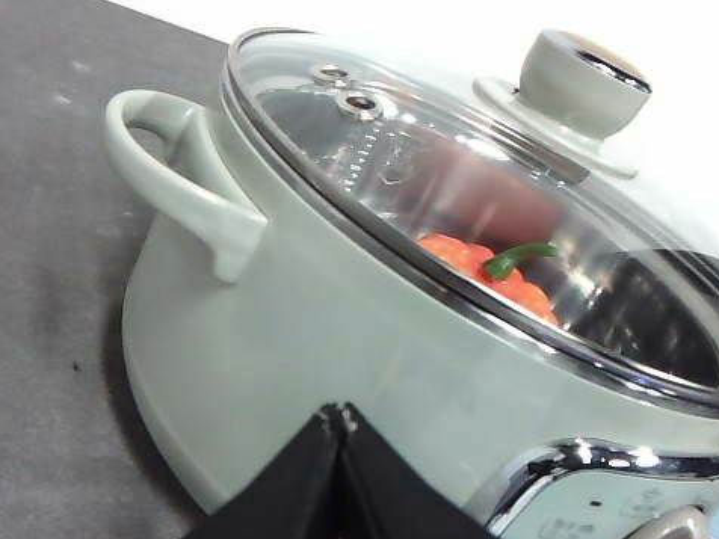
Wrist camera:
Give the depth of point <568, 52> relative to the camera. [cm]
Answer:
Roughly 24.0 centimeters from the viewpoint.
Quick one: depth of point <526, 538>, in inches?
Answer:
Its depth is about 7.6 inches.
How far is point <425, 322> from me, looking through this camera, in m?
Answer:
0.176 meters, roughly.
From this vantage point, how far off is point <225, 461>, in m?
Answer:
About 0.213 meters.
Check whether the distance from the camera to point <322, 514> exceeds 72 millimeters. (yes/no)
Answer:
yes
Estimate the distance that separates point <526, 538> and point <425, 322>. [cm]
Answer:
About 7.0 centimeters apart.
